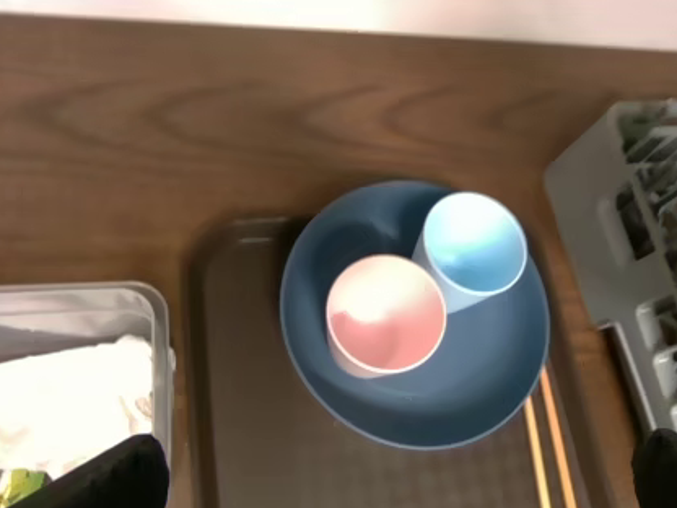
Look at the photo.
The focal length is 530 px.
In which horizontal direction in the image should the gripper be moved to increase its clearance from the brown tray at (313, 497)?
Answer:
right
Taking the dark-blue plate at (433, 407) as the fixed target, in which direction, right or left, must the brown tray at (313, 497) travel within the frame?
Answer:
right
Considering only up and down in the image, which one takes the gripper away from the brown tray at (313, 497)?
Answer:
up
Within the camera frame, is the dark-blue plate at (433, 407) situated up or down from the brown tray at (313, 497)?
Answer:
up
